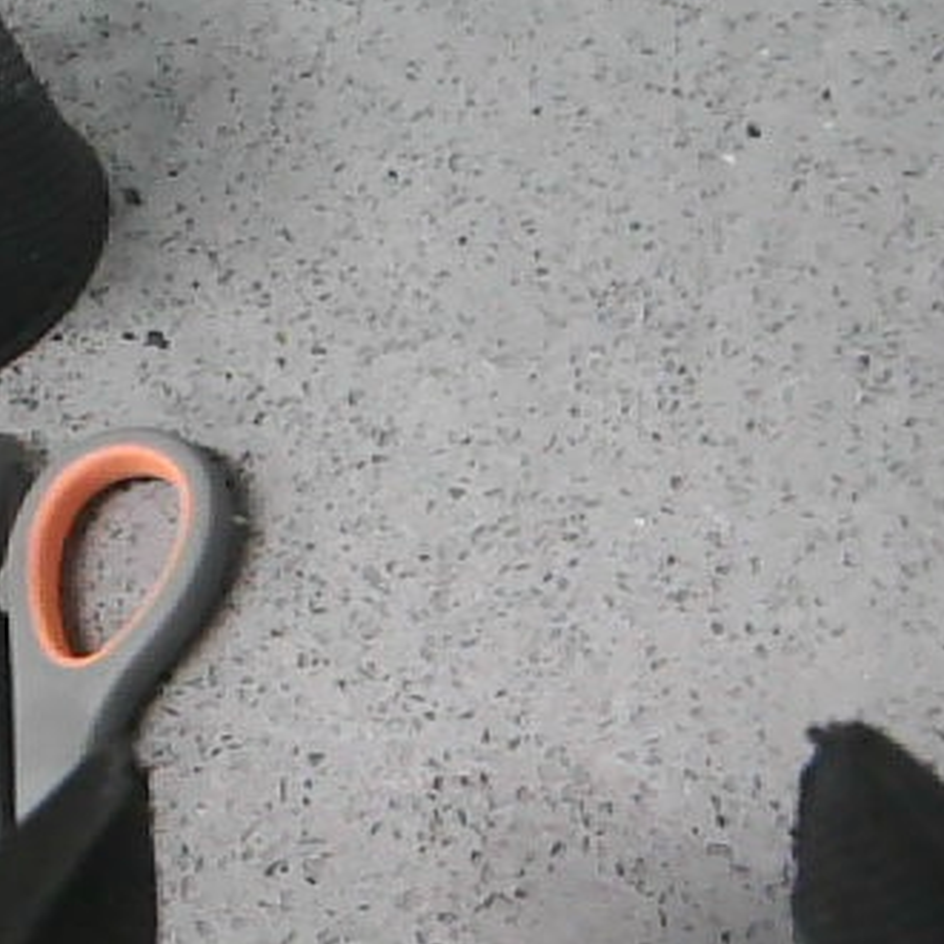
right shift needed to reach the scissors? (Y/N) N
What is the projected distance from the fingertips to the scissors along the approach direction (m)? 0.113 meters
